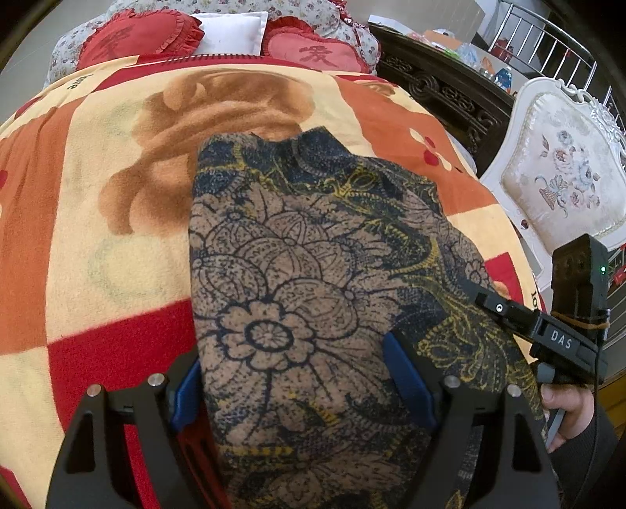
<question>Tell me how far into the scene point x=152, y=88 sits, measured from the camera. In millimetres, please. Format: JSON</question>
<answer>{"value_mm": 146}</answer>
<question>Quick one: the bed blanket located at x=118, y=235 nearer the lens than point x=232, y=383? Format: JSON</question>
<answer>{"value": false}</answer>
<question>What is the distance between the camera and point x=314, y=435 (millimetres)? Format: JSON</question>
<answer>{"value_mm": 71}</answer>
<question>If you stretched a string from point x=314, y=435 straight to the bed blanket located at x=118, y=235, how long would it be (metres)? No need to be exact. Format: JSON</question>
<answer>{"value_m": 0.15}</answer>
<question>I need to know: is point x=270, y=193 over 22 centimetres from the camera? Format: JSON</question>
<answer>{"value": false}</answer>
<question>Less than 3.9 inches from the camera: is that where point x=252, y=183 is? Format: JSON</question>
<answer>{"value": false}</answer>
